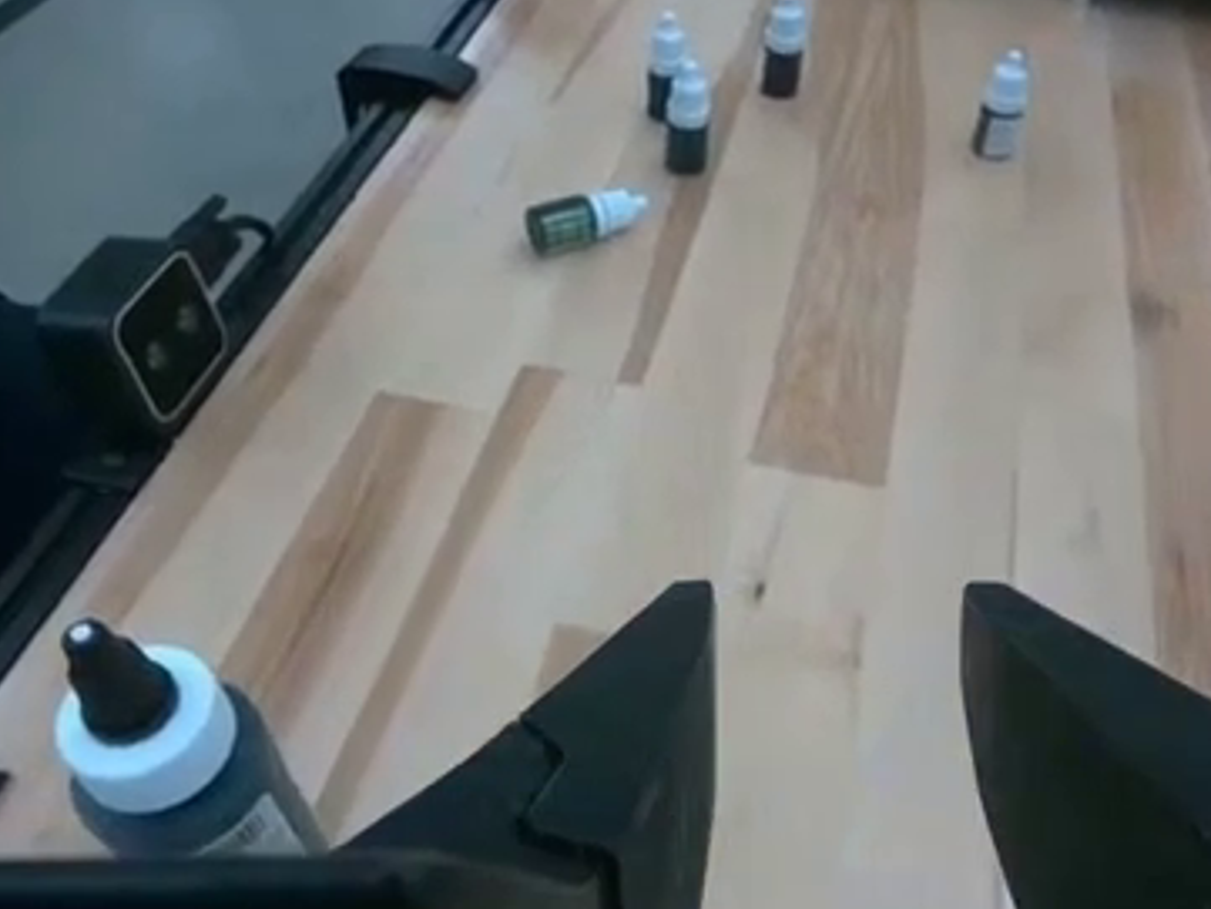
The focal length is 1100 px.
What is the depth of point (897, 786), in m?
0.294
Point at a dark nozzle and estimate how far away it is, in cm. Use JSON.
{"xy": [122, 685], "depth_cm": 18.4}
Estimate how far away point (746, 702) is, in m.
0.308
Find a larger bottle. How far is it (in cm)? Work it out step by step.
Location: (182, 793)
Edge pixels: (55, 741), (270, 736)
Size in pixels = sqrt((270 - 55)**2 + (741 - 736)**2) = 215 px
Physical size ~ 3.7 cm
Depth = focal length * physical size / size in pixels = 1100 * 3.7 / 215 = 18.9 cm
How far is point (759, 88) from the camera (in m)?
0.529
